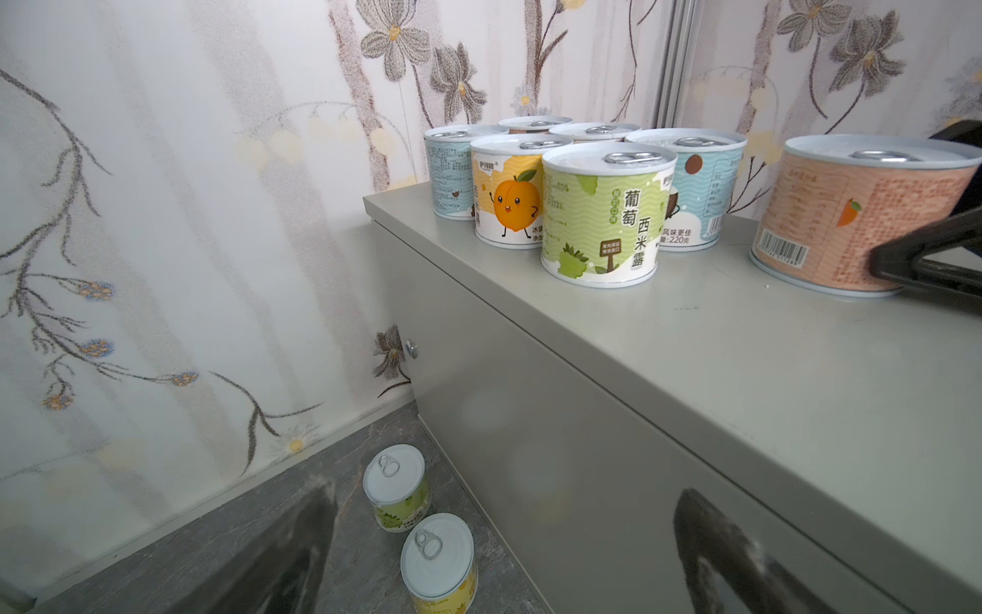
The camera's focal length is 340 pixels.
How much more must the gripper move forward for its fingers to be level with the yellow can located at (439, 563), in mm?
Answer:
Approximately 140 mm.
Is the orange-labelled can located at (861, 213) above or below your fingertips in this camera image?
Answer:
In the camera image, the orange-labelled can located at (861, 213) is above the fingertips.
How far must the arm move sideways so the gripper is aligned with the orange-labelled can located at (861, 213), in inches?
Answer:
Best guess: 6.7 in to the right.
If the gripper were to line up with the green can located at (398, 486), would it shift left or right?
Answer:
Left, judging by the image.
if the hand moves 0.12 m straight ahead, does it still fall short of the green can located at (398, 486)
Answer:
Yep
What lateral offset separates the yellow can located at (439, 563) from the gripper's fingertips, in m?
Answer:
Estimate: 0.062 m to the left.
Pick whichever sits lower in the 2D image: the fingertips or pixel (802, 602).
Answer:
Pixel (802, 602) is lower in the 2D image.
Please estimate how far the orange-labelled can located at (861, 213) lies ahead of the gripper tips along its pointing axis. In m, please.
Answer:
About 0.098 m, forward only.
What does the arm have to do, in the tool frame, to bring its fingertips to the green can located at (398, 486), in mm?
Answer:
Move the gripper 123 mm to the left, 286 mm down and 219 mm forward.
